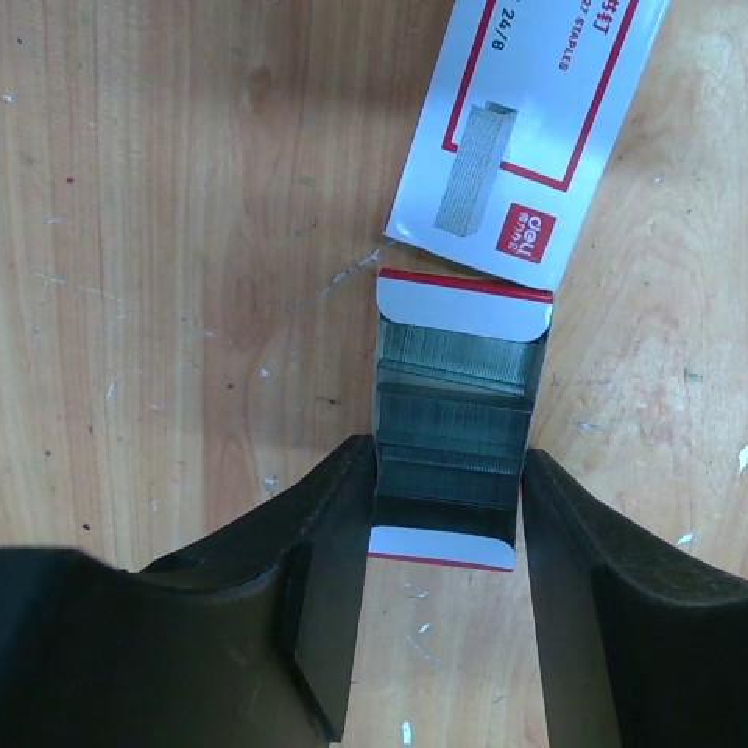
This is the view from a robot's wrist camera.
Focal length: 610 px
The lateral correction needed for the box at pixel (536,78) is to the right.
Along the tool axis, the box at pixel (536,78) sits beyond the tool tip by 4 centimeters.
